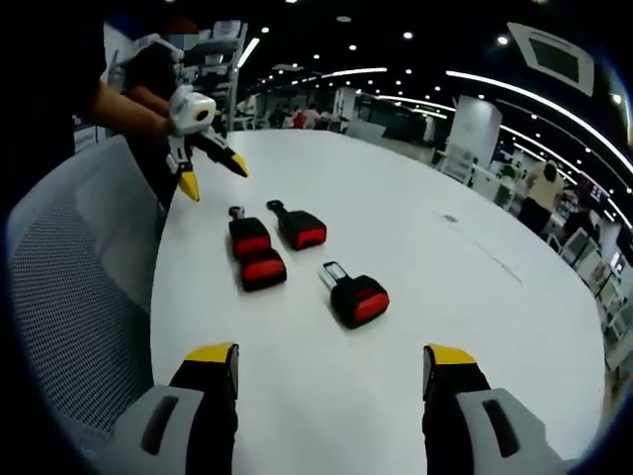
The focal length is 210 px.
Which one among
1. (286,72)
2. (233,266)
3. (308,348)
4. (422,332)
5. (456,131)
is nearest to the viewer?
(308,348)

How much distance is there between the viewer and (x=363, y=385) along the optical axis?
0.504 ft

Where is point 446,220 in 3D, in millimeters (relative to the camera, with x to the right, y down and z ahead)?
(305, -61, 454)

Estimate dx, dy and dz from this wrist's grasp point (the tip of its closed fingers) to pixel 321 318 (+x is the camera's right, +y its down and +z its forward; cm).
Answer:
(-0.5, 1.5, 8.5)

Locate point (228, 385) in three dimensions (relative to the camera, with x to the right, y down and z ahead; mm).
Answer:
(-39, 58, 66)

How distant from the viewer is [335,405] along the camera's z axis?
0.14 metres

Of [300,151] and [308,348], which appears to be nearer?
[308,348]

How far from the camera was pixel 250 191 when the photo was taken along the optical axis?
445 mm

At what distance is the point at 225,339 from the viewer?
0.565 ft

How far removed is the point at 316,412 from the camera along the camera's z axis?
13.0 centimetres

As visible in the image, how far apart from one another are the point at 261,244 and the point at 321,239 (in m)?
0.09

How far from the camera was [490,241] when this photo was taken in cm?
40.3

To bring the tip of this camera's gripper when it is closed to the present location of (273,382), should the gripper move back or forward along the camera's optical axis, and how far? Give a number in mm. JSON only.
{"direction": "forward", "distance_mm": 22}

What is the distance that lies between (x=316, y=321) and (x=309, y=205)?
260 millimetres

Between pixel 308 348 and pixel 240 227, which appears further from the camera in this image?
pixel 240 227

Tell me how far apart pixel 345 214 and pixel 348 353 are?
275 millimetres

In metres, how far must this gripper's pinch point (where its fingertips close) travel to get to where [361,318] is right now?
0.08

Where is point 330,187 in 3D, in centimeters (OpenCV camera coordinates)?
(1.9, -14.1, 50.7)

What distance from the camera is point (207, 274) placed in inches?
9.27

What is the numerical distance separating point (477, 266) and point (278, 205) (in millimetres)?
397

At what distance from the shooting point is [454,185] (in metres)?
0.78

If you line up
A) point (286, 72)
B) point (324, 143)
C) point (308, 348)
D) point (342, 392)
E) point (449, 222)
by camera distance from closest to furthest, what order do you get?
point (342, 392) < point (308, 348) < point (449, 222) < point (324, 143) < point (286, 72)

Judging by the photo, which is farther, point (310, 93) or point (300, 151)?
point (310, 93)

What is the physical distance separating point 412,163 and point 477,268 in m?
0.83

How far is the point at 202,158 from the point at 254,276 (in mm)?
718

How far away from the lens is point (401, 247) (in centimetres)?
33.2

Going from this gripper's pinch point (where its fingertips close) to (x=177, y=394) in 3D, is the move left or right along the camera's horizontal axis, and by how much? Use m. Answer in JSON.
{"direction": "left", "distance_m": 0.058}
